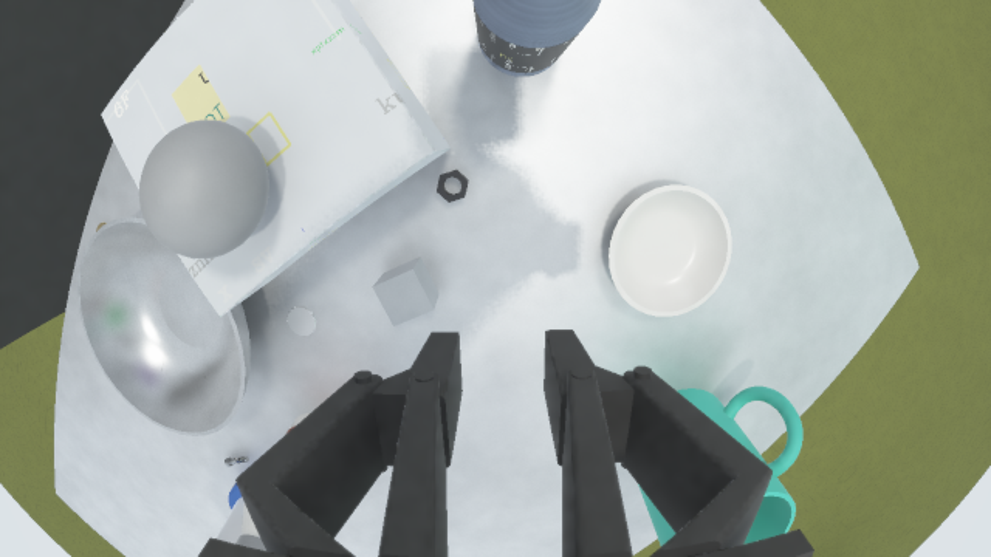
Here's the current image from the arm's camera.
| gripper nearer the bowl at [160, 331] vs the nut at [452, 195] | The nut |
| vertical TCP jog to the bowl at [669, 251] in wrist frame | Up 1cm |
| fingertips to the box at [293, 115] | 14cm |
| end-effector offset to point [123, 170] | Left 28cm, up 8cm and forward 12cm |
